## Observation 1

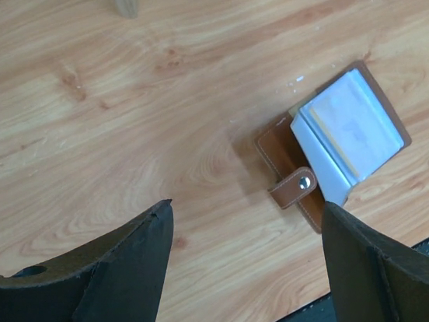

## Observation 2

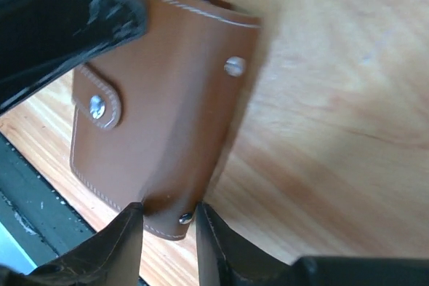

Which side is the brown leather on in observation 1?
Right.
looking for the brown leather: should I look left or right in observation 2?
Left.
